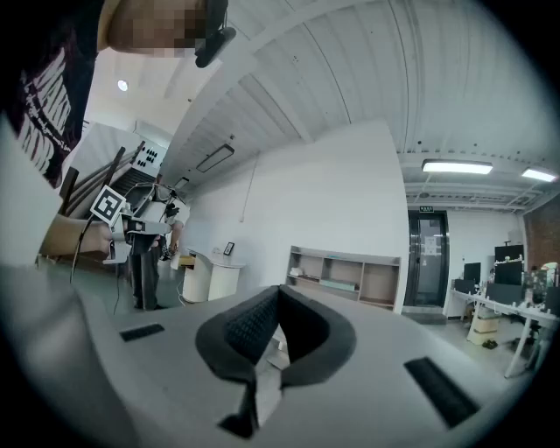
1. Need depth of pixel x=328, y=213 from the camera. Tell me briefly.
Measured from the camera, pixel x=328, y=213 is 120 centimetres away.
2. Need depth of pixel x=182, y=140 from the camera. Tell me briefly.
Measured from the camera, pixel x=182, y=140 is 172 centimetres away.
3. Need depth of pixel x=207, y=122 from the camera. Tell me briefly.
Measured from the camera, pixel x=207, y=122 is 157 centimetres away.
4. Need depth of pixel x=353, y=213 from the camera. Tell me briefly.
Measured from the camera, pixel x=353, y=213 is 107 centimetres away.
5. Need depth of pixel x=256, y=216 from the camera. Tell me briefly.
Measured from the camera, pixel x=256, y=216 is 176 centimetres away.
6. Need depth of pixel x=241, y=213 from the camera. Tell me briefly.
Measured from the camera, pixel x=241, y=213 is 199 centimetres away.
